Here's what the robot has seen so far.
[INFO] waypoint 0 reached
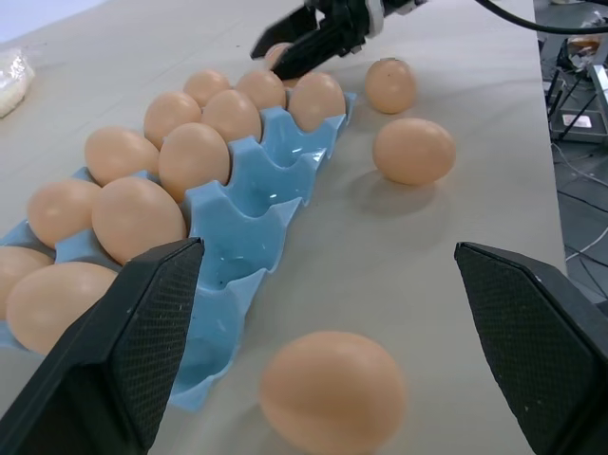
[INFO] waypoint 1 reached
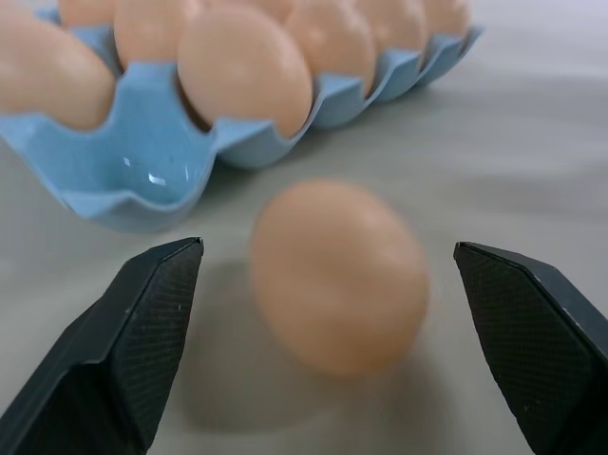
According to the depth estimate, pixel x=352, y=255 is 0.08 meters from the camera.
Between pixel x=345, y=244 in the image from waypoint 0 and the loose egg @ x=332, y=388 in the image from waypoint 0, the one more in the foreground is the loose egg @ x=332, y=388 in the image from waypoint 0.
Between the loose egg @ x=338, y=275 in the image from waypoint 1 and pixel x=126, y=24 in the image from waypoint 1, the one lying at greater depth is pixel x=126, y=24 in the image from waypoint 1.
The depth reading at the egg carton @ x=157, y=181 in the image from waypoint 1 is 0.12 meters.
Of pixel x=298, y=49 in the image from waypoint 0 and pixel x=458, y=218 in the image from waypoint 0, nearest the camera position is pixel x=458, y=218 in the image from waypoint 0.
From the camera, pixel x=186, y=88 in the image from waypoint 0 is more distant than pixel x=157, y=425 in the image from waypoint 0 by 0.19 meters.
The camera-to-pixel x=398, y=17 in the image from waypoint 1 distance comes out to 0.17 meters.
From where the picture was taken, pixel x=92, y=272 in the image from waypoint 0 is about 0.15 meters away.
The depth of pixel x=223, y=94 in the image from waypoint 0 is 0.24 meters.
